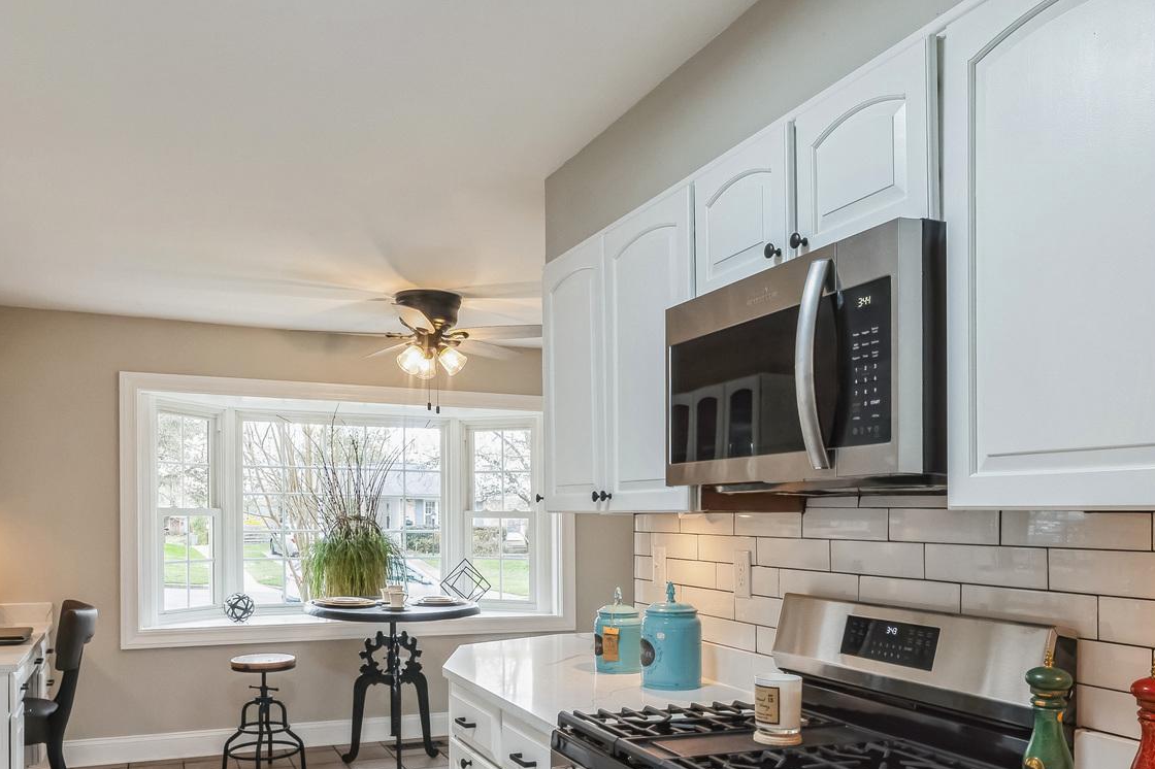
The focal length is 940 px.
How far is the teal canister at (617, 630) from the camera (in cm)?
278.1
